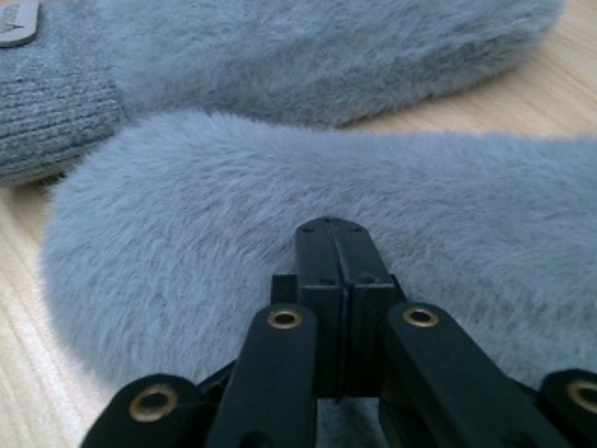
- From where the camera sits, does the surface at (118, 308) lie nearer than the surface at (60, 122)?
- yep
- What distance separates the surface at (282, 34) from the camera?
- around 5.0 in
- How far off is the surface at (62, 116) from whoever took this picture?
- around 4.6 in
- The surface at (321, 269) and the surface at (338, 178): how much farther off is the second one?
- around 1.5 in
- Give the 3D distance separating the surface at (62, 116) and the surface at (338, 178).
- around 3.3 in
